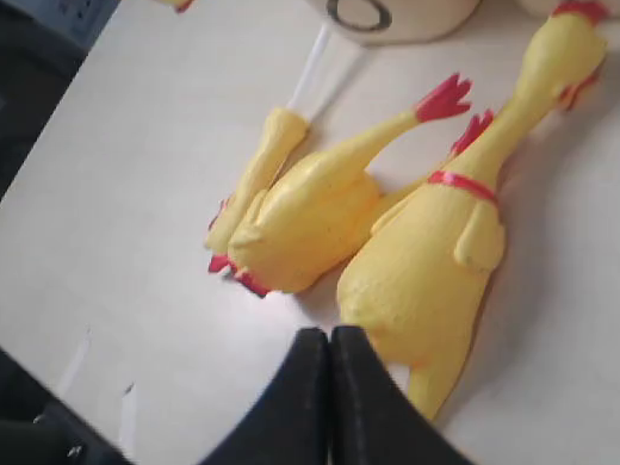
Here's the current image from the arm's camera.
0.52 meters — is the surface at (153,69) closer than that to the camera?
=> No
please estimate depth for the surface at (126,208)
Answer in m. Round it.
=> 0.70 meters or so.
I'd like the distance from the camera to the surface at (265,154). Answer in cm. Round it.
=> Looks like 54 centimeters.
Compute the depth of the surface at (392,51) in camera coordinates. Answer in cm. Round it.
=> Its depth is about 54 centimeters.
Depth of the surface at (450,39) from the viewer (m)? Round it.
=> I'd say 0.50 meters.
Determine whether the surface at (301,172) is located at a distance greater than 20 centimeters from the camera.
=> Yes
